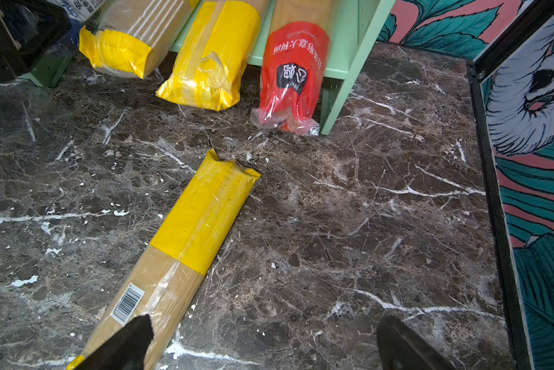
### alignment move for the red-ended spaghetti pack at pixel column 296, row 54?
Jog 0.035 meters right and 0.105 meters up.

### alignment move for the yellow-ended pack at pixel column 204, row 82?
Jog 0.055 meters left and 0.082 meters up.

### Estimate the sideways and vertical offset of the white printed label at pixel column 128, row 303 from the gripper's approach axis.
You'd move 0.157 meters left and 0.136 meters down.

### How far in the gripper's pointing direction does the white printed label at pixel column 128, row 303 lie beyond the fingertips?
0.127 meters in the pointing direction.

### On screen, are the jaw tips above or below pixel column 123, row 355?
The jaw tips appear above pixel column 123, row 355 in the 2D image.

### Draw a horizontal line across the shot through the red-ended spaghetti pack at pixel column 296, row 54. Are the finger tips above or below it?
The finger tips appear below the red-ended spaghetti pack at pixel column 296, row 54 in the shot.

